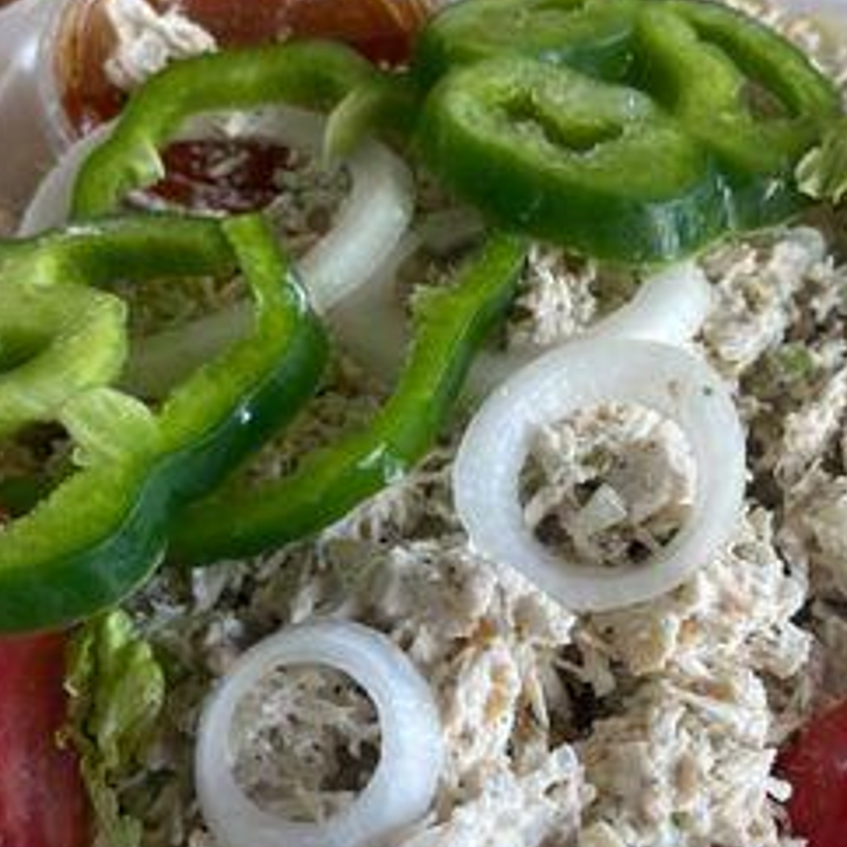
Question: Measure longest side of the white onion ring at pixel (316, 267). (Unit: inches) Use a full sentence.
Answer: The actual length of the white onion ring at pixel (316, 267) is close to 2.4 in.

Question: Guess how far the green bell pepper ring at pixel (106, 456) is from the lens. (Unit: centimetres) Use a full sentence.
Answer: From the viewpoint of this photo, the green bell pepper ring at pixel (106, 456) is 30.9 cm away.

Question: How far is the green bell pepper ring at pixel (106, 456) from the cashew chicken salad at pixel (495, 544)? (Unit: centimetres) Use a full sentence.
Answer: The 3D distance between the green bell pepper ring at pixel (106, 456) and the cashew chicken salad at pixel (495, 544) comes to 5.6 cm.

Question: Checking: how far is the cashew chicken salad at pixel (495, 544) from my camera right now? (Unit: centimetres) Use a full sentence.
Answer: The distance between the lens and the cashew chicken salad at pixel (495, 544) is 32.6 cm.

